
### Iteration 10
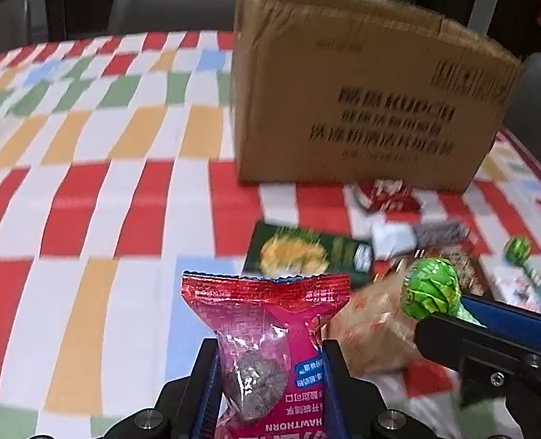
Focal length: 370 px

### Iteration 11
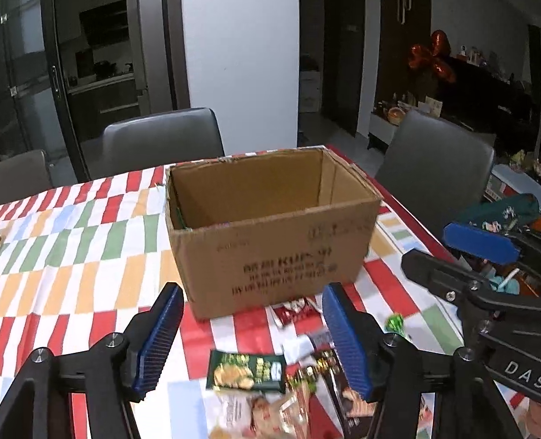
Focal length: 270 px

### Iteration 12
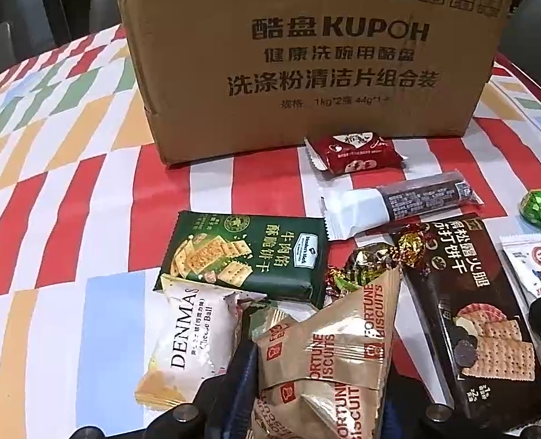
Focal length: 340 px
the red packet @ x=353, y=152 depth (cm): 20.3
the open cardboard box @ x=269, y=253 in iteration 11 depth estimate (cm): 27.5
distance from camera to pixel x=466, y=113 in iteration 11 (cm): 215.2
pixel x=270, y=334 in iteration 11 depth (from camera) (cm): 31.2
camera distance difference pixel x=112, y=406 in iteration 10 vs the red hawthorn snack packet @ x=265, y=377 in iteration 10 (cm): 6.8
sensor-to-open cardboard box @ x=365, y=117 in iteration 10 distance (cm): 27.1
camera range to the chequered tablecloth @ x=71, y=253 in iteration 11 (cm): 40.1
